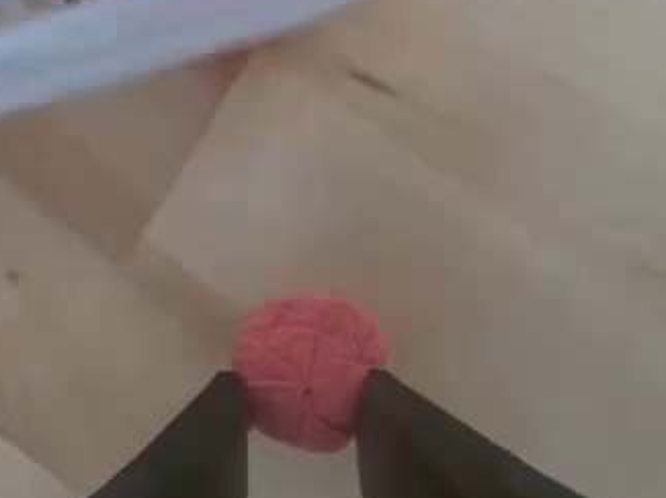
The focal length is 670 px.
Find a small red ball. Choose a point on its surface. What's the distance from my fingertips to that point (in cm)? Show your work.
Where the fingertips would meet: at (306, 391), depth ~ 10.9 cm
Small red ball: at (314, 345), depth ~ 10.6 cm
Ahead = object depth - fingertip depth = 10.6 - 10.9 = -0.3 cm
Right of the fingertips ~ 0.1 cm
Down from the fingertips ~ -0.8 cm
Distance = sqrt(ahead**2 + right**2 + down**2) = sqrt((-0.3)**2 + 0.1**2 + (-0.8)**2) = 0.9 cm
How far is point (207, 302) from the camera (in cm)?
12.6
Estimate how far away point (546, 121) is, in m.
0.11
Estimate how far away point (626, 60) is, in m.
0.10
